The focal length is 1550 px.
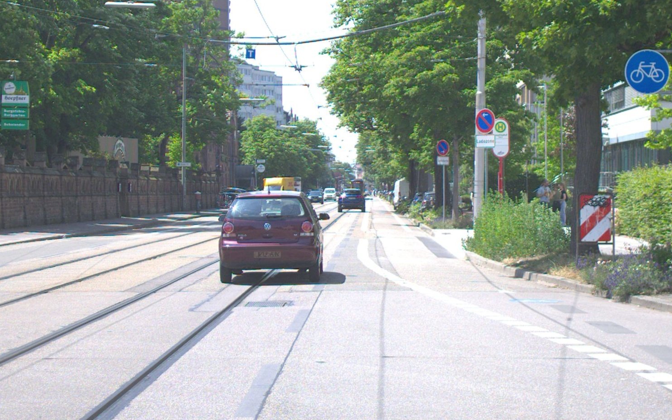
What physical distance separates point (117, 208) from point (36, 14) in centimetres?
1972

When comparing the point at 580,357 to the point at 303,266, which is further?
the point at 303,266

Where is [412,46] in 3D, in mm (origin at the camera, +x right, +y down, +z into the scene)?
(2957, -6329, 60351)

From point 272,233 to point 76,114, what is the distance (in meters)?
46.9

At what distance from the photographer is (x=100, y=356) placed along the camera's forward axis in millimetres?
14412

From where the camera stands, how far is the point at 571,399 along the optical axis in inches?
440

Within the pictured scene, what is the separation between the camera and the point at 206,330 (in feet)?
56.2

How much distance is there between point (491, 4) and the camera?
26094mm

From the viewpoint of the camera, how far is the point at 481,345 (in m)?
15.1

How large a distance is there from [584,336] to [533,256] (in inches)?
603

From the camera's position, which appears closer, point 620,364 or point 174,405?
point 174,405

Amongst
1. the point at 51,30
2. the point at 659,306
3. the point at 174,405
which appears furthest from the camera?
the point at 51,30

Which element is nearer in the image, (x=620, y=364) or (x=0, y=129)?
(x=620, y=364)

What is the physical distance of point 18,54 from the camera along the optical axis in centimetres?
5622

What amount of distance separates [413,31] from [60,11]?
14.3m

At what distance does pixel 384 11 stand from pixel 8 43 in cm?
1529

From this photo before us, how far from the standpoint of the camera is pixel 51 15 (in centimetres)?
6193

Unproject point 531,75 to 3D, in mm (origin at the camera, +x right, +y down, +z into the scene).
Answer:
(7348, -5045, 58703)

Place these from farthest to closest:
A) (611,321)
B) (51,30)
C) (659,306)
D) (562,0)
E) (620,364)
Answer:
(51,30)
(562,0)
(659,306)
(611,321)
(620,364)

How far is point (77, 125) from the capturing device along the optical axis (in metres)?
77.2

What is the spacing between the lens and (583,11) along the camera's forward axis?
2188 cm

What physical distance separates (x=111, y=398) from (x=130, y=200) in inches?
2655

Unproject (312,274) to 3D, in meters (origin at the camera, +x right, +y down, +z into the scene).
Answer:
(-0.36, 1.01, 24.59)
